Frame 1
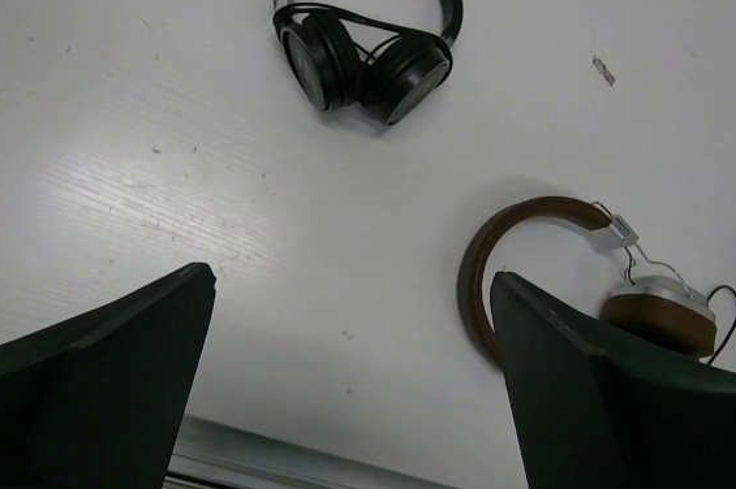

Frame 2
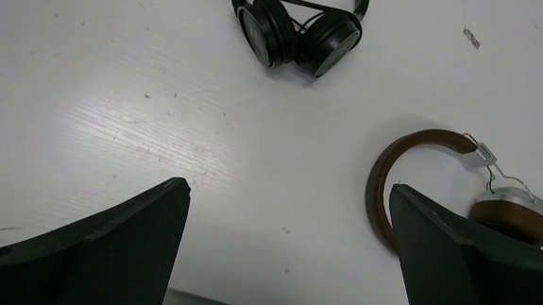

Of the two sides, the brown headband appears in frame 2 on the right.
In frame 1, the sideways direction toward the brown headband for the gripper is right.
